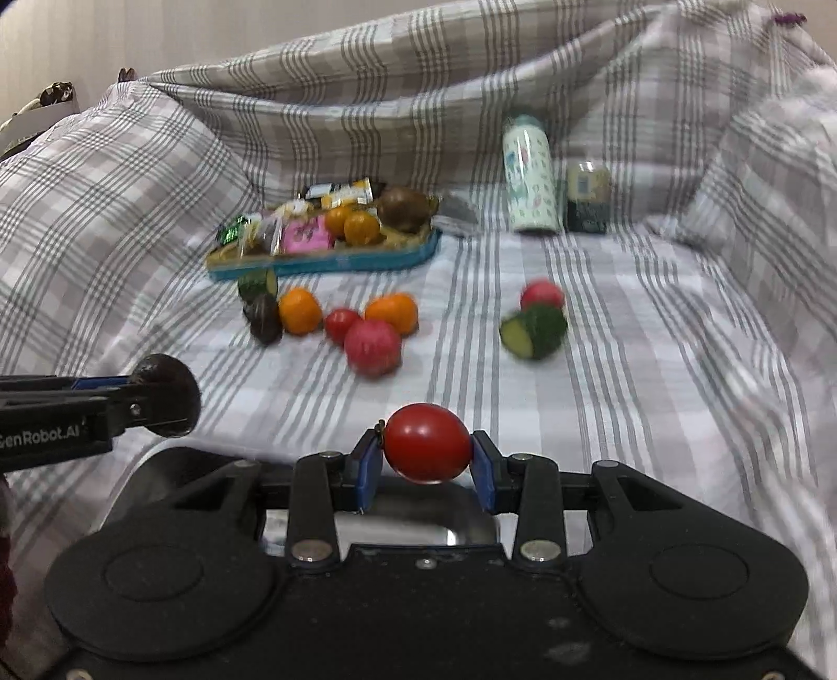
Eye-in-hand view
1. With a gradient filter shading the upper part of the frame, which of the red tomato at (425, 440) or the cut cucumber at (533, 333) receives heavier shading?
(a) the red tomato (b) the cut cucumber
(b) the cut cucumber
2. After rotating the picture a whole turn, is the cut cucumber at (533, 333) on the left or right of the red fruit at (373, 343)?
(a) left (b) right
(b) right
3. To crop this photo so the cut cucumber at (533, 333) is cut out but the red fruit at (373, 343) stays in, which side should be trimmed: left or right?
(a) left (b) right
(b) right
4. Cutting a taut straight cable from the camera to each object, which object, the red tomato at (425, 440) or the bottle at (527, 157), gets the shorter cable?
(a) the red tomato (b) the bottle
(a) the red tomato
